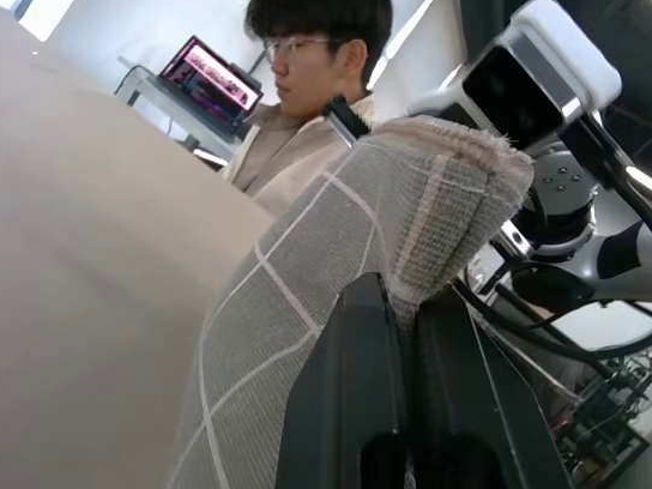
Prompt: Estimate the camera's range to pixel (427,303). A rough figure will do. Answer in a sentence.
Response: Pixel (427,303) lies at roughly 3 inches from the camera.

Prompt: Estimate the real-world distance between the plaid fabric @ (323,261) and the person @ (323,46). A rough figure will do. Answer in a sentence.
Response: A straight line from the plaid fabric @ (323,261) to the person @ (323,46) would be 31 inches long.

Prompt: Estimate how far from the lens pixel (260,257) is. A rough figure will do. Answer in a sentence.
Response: Looking through the camera, pixel (260,257) is about 6 inches away.

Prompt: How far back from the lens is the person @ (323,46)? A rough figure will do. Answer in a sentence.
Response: The z-distance from the camera to the person @ (323,46) is 33 inches.

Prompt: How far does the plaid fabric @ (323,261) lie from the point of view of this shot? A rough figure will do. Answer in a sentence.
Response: From where the picture was taken, the plaid fabric @ (323,261) is about 5 inches away.

